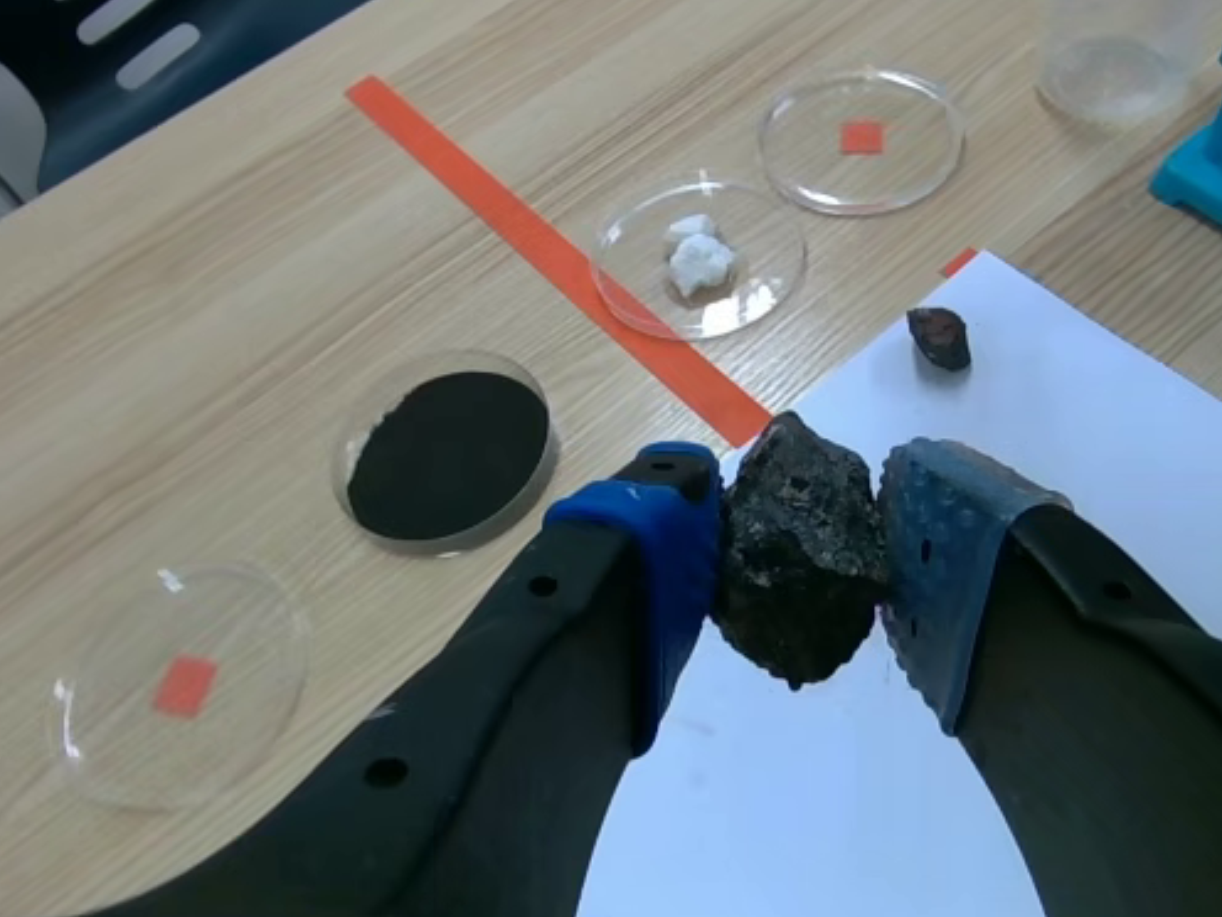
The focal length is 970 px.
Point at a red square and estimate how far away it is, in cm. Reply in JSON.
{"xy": [181, 696], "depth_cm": 34.3}
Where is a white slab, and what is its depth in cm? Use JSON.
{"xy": [811, 881], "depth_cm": 28.5}
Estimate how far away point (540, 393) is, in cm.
39.0
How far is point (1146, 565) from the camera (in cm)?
31.9
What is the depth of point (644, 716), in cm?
12.7
